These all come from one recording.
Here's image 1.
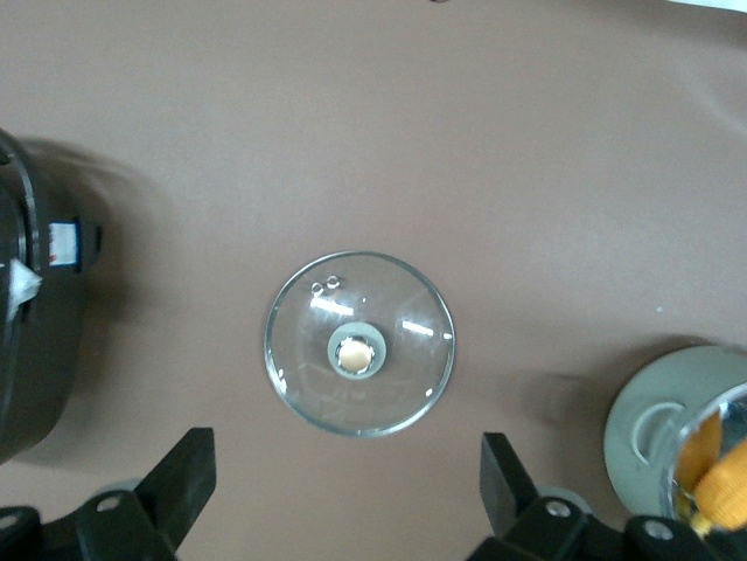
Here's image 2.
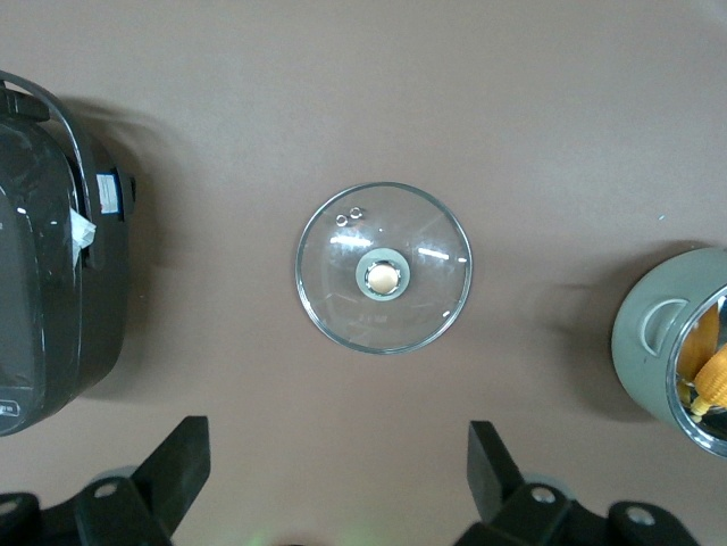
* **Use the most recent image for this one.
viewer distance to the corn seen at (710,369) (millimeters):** 560
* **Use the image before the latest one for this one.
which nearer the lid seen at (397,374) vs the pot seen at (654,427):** pot
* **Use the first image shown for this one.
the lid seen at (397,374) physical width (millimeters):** 242
